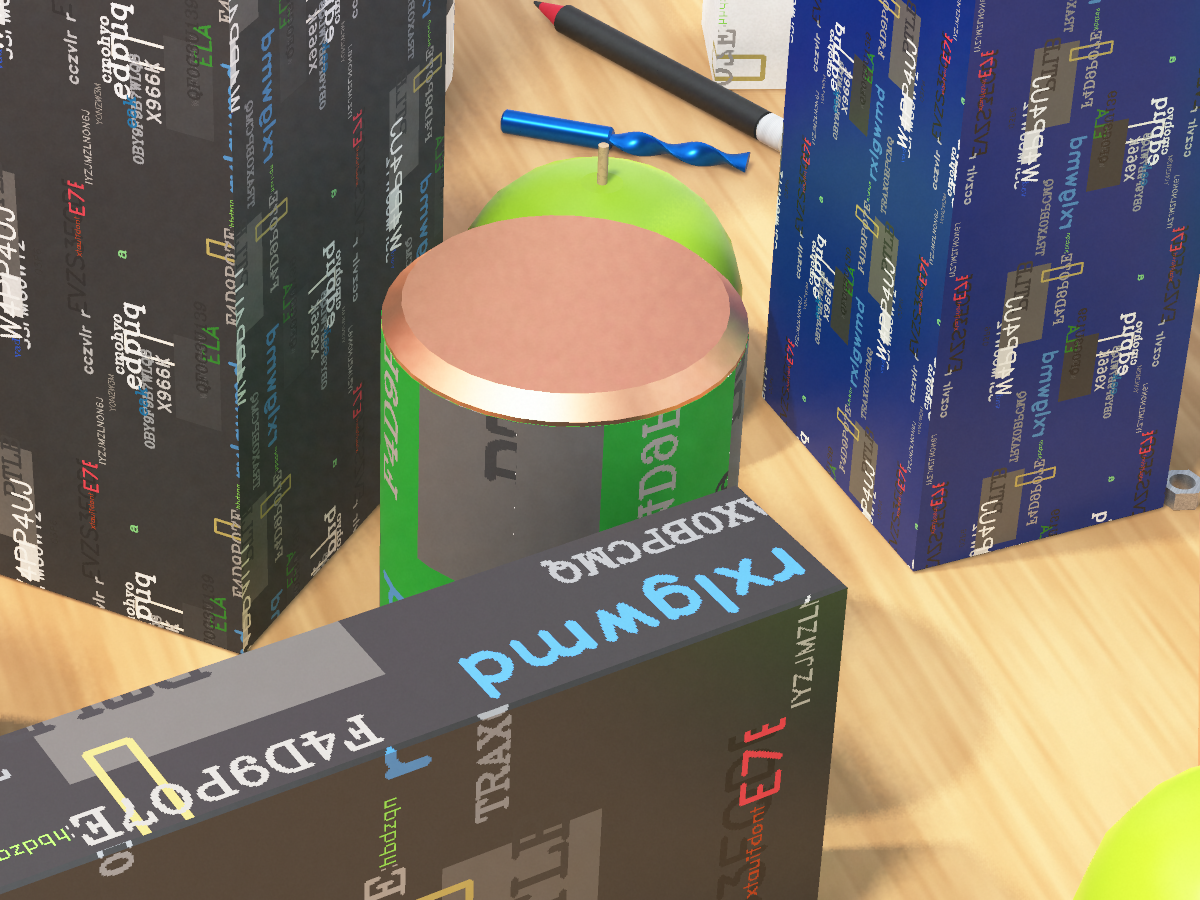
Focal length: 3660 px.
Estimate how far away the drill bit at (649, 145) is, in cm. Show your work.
True span ≈ 6.9 cm
Opposite edges: (501, 120), (748, 162)
Apparent span = √((748 − 501)² + (162 − 120)²) = 251 px
Distance = focal length × true span / apparent span = 3660 × 6.9 / 251 = 100.6 cm
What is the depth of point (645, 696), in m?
0.67
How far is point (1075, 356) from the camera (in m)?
0.83
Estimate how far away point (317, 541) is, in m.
0.83
